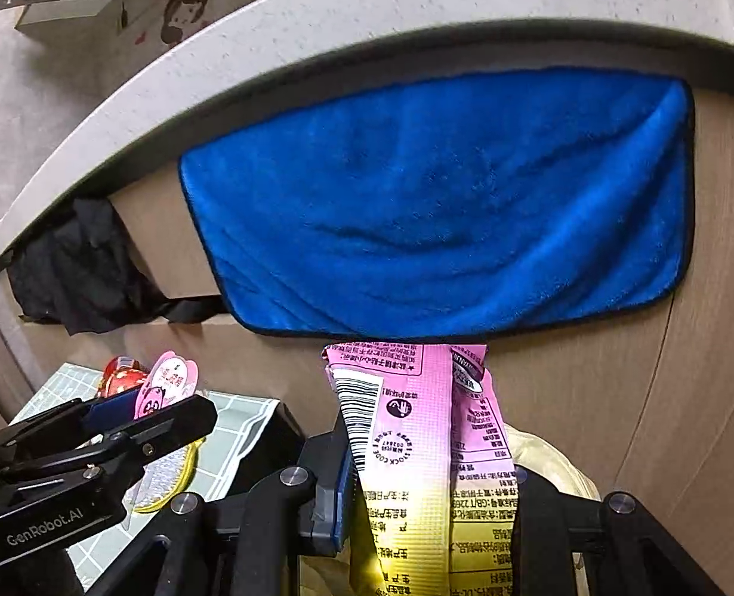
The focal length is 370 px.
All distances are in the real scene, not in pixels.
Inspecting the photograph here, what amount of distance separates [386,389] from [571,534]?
5.7 cm

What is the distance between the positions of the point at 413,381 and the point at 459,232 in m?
0.144

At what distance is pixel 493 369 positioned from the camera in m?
0.266

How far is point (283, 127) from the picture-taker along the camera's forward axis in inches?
8.60

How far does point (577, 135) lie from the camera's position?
16.4 cm

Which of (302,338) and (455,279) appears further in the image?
(302,338)

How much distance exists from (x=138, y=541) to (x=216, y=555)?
0.061 ft

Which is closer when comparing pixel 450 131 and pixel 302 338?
pixel 450 131

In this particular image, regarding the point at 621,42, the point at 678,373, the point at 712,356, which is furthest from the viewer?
the point at 678,373

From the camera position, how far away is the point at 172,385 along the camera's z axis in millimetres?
156

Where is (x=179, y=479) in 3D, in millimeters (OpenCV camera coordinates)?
(-178, 164, 277)

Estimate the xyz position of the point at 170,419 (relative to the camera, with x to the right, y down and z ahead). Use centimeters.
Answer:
(-8.4, 5.0, 13.3)

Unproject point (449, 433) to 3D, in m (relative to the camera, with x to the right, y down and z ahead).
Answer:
(0.019, 0.031, 0.079)

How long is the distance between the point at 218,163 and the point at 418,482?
0.252 meters

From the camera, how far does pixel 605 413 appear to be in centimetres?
25.3

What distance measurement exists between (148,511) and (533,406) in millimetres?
362

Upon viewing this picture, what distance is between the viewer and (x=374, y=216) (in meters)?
0.227

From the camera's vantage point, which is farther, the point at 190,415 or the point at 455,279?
the point at 455,279

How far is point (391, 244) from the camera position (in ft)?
0.768

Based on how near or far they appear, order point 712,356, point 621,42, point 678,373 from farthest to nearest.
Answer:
point 678,373
point 712,356
point 621,42

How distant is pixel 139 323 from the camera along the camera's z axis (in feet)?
1.308

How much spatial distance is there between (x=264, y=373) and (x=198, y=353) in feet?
0.299

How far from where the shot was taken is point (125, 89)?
21.6cm
